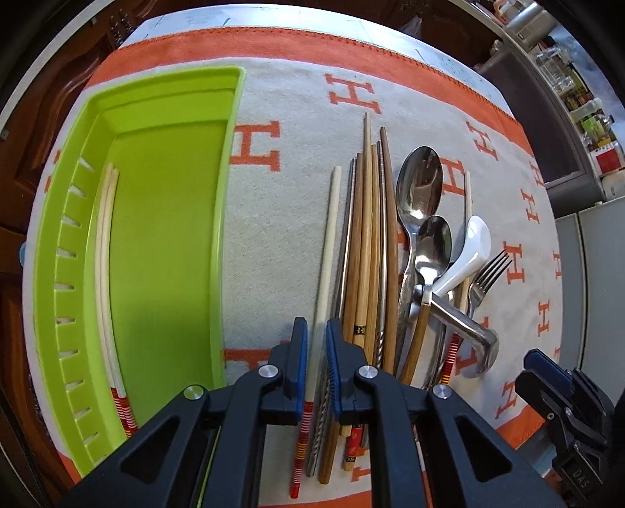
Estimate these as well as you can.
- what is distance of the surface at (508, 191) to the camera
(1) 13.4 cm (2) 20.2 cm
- 2
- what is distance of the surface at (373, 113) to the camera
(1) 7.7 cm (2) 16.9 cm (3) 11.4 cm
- 2
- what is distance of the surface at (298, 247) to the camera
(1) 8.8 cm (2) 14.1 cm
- 2
